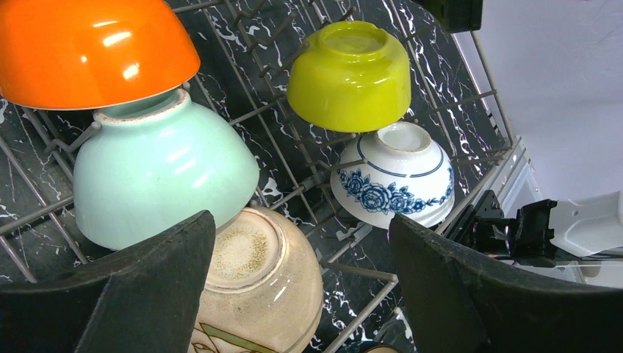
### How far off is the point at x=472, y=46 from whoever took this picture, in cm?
63.2 cm

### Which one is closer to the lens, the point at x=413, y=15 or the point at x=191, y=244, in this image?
the point at x=191, y=244

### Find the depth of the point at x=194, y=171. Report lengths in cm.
18.0 cm

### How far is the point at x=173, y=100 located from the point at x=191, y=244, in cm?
10.7 cm

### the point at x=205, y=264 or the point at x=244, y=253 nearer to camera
the point at x=205, y=264

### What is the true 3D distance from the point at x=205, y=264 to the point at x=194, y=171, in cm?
6.4 cm

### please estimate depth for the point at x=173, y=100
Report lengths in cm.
18.8 cm

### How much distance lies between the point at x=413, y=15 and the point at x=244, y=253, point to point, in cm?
52.5 cm

